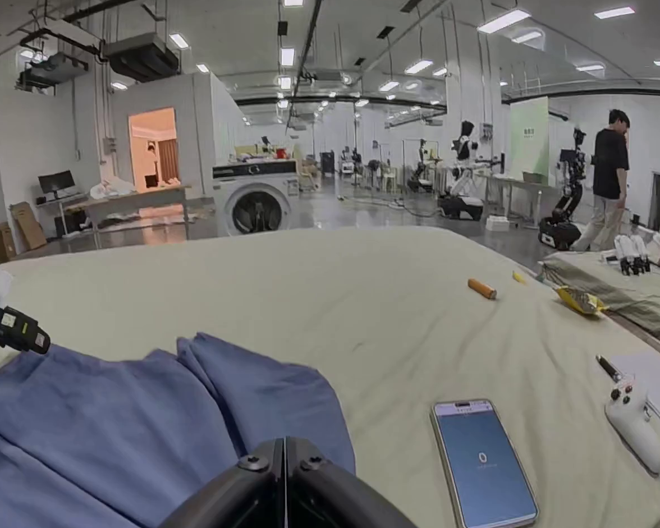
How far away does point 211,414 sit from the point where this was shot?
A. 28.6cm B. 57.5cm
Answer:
A
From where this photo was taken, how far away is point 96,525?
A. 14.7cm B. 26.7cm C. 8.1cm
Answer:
A
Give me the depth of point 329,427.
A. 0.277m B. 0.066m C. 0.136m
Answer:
A
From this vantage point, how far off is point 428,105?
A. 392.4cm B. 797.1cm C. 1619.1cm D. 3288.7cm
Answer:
B
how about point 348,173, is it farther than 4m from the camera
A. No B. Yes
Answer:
B
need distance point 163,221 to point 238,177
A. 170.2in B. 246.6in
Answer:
A
